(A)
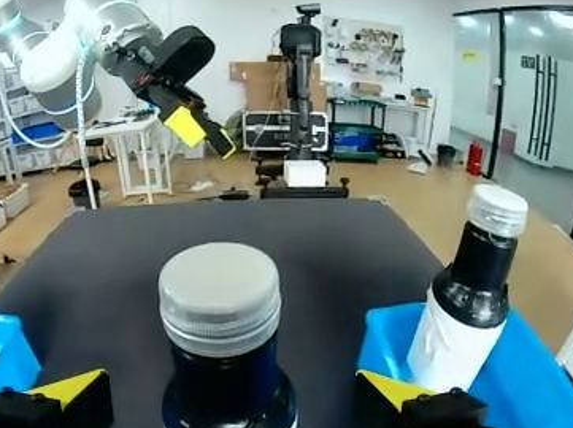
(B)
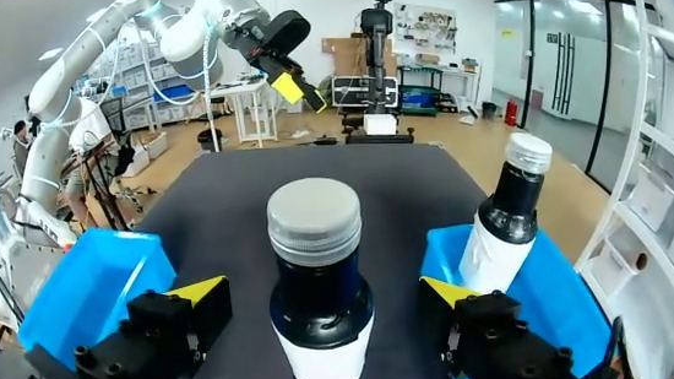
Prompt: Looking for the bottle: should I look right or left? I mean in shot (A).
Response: Right

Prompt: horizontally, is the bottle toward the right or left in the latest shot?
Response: Right

